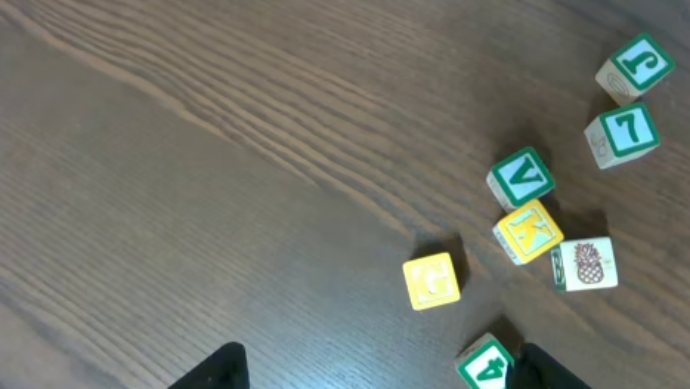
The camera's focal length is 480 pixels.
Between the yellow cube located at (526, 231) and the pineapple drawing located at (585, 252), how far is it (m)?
Approx. 0.04 m
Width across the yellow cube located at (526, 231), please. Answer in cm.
Approx. 3 cm
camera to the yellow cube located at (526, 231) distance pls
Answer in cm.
Approx. 29 cm
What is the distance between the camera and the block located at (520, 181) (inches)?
Approx. 12 in
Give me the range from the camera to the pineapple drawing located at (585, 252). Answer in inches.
Approx. 11 in
